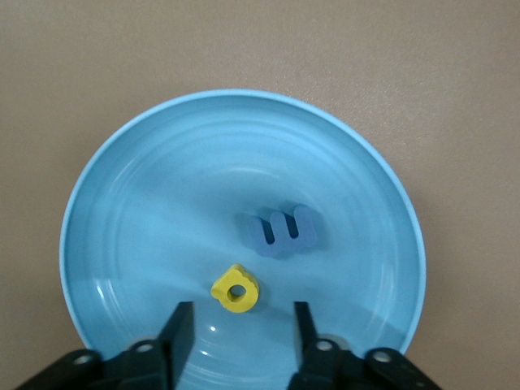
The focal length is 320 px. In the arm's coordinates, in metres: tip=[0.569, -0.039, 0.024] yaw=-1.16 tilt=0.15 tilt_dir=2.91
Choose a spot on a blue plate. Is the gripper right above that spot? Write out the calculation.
Blue plate: pixel (166, 197)
Spot straight below the gripper: (247, 298)
Offset right in the picture ≈ -0.046 m
Offset up in the picture ≈ 0.059 m
Picture right, in the arm's axes = (cos(yaw), sin(yaw)) = (cos(-1.16), sin(-1.16)) = (0.399, -0.917)
Picture up, in the arm's axes = (-sin(yaw), cos(yaw)) = (0.917, 0.399)
Move = offset right × picture right + offset up × picture up = -0.046 × (0.399, -0.917) + 0.059 × (0.917, 0.399) = (0.036, 0.066) m
Target = tip + move = (0.569, -0.039) + (0.036, 0.066) = (0.605, 0.027) m
Length of the move = √(0.036² + 0.066²) = 0.075 m
Lined up (within 0.02 m)? 0.075 ≥ 0.02, so no
